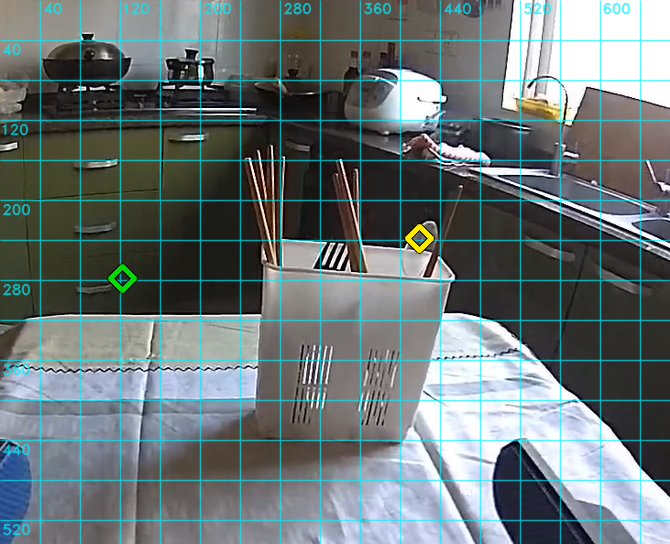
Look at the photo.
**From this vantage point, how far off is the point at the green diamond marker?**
1.91 m

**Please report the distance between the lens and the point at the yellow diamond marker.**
0.46 m

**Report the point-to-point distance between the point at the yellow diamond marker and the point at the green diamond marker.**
1.66 m

